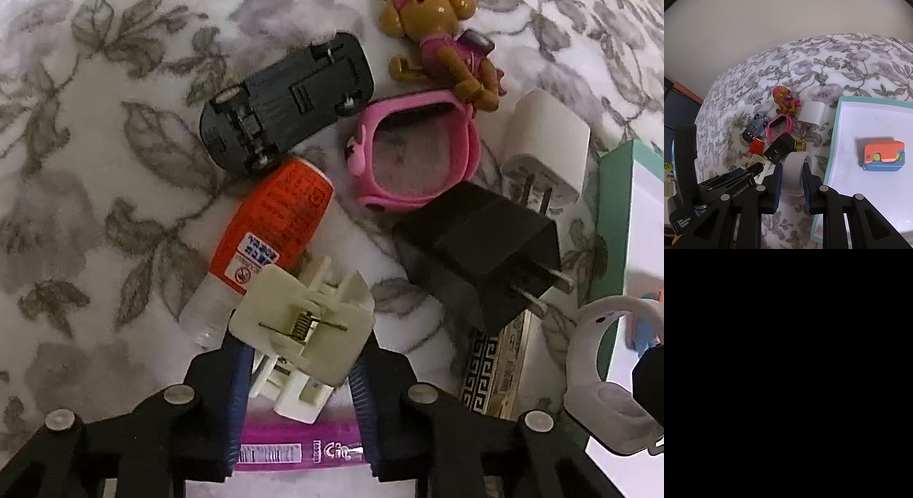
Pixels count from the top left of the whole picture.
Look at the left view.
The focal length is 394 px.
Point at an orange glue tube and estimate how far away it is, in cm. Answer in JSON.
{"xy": [271, 230], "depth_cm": 13.8}
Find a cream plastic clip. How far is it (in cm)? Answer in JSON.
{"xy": [301, 333], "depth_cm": 10.4}
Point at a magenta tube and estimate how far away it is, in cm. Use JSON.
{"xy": [296, 446], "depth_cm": 12.8}
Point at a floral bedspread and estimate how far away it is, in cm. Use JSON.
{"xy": [28, 140], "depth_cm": 15.8}
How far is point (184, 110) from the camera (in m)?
0.167
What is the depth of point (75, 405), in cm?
13.2
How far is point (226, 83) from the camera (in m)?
0.173
